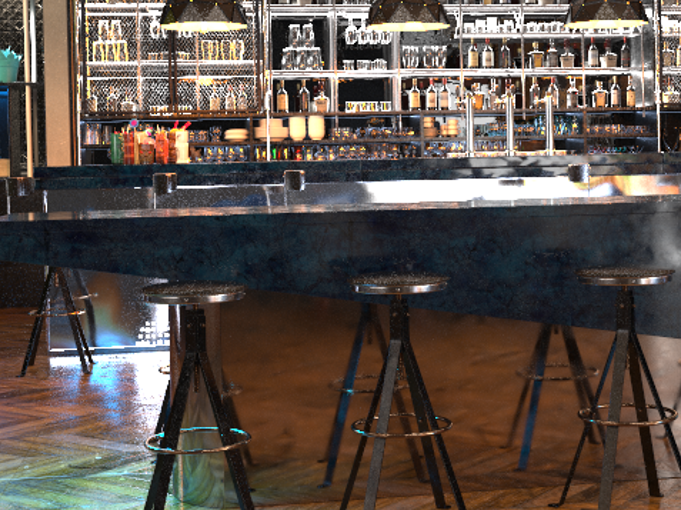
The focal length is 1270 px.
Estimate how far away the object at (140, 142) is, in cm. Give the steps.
Opposite edges: (137, 121), (137, 164)
Actual size ≈ 28.1 cm
Apparent size = 164 − 121 = 43 px
Depth = focal length × actual size ÷ apparent size = 1270 × 28.1 ÷ 43 = 829.9 cm
